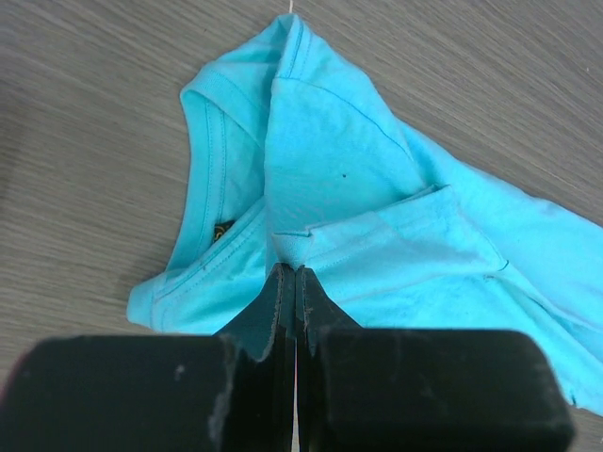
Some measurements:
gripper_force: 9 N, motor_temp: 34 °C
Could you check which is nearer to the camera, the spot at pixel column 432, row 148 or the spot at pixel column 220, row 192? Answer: the spot at pixel column 220, row 192
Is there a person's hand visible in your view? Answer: No, there isn't.
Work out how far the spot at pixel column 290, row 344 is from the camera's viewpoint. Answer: around 73 mm
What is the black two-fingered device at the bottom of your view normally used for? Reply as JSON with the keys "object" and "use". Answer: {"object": "gripper", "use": "grasping and holding things"}
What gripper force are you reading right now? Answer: The gripper force reads 9 N.
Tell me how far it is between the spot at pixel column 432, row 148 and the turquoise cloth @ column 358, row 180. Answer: around 67 mm
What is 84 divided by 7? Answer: 84 divided by 7 is 12.
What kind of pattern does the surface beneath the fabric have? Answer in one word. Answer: Woodgrain
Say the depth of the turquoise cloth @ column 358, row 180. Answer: around 262 mm
